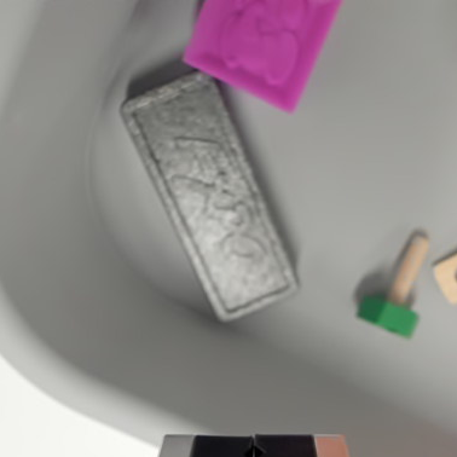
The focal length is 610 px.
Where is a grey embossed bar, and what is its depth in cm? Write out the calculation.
Position in the image: (207, 194)
Edges: (161, 84), (265, 304)
Apparent size = sqrt((265 - 161)**2 + (304 - 84)**2) = 243 px
Actual size ~ 12.6 cm
Depth = focal length * actual size / apparent size = 610 * 12.6 / 243 = 31.6 cm
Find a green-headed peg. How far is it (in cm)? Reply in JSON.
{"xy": [397, 296], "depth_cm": 35.2}
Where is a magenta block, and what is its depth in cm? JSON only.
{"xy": [262, 42], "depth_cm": 27.2}
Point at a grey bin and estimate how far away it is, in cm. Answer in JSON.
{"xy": [27, 290], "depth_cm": 25.8}
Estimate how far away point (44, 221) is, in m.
0.28
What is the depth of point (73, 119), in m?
0.29
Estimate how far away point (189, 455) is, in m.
0.11
